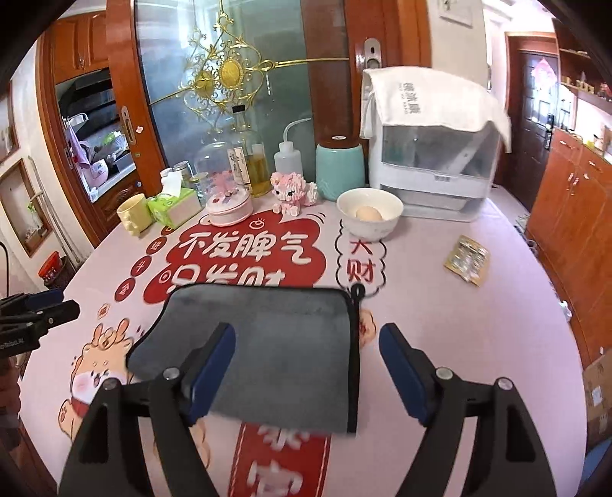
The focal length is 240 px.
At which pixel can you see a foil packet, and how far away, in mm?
(467, 260), 337 mm

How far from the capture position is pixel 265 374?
23.1 cm

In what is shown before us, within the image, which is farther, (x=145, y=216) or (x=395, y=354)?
(x=145, y=216)

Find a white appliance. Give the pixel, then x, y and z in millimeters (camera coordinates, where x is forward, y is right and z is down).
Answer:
(432, 153), at (338, 223, -195)

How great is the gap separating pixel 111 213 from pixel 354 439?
168.0 cm

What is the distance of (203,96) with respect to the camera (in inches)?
19.32

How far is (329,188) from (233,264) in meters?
0.259

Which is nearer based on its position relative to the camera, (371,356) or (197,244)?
(371,356)

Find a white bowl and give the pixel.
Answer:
(371, 230)

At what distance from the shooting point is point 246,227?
469mm

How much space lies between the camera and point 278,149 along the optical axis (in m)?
0.543

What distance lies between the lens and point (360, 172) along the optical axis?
46.6 centimetres

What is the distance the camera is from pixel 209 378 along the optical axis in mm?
77

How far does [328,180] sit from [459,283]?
0.330 meters

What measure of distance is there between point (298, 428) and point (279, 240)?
1.036 ft

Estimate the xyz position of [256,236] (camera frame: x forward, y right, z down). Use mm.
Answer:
(440, -97, -50)

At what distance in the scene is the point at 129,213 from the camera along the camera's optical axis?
17.95 inches

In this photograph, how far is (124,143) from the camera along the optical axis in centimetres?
116.0

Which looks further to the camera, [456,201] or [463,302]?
[456,201]

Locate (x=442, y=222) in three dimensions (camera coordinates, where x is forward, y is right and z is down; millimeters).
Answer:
(425, 284, -85)
